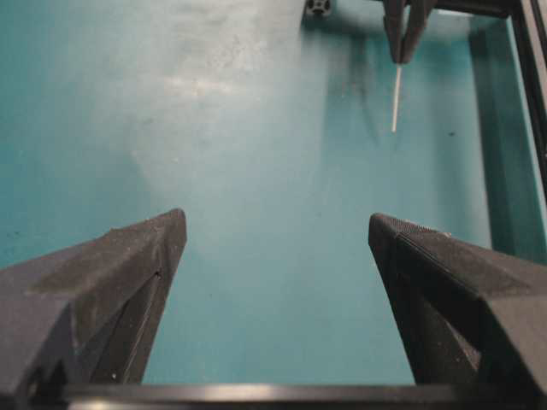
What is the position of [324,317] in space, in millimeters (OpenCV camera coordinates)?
(31, 61, 284)

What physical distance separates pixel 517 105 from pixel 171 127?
24.4cm

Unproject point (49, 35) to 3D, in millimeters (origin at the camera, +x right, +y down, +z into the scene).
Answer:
(-165, -127, 416)

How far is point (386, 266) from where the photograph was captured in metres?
0.147

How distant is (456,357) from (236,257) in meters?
0.189

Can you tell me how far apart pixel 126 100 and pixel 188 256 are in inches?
5.30

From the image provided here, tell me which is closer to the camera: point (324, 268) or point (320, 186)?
point (324, 268)

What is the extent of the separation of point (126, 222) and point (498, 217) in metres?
0.221

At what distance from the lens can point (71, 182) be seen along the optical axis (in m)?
0.331

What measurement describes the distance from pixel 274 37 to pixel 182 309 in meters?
0.236

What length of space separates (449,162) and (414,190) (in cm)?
3.6

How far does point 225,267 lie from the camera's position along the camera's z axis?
0.983 ft

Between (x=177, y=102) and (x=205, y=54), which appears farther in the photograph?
(x=205, y=54)

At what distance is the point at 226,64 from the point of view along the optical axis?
1.318 ft

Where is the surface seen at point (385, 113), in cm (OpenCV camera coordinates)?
(8.4, -6.0, 37.7)

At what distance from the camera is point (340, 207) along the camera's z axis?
328 millimetres

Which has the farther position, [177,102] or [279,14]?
[279,14]

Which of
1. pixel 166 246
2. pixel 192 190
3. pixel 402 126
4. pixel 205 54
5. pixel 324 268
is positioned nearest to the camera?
pixel 166 246

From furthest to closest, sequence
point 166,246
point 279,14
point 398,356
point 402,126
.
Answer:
1. point 279,14
2. point 402,126
3. point 398,356
4. point 166,246

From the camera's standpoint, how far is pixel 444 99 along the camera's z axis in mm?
388

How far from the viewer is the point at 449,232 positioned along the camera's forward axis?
31.9 centimetres

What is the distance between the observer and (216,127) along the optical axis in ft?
1.191

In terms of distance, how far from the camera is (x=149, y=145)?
35.1 cm
